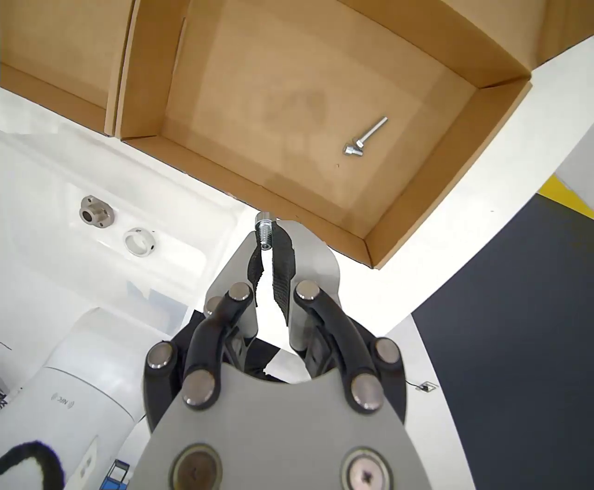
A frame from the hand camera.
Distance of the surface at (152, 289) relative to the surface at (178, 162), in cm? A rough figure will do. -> 30 cm
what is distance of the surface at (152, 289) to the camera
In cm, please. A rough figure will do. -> 43 cm
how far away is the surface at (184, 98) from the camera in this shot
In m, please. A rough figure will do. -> 0.26 m
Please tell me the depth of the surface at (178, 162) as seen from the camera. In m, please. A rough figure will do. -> 0.24 m
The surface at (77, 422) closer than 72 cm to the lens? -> yes
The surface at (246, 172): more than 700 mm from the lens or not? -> no
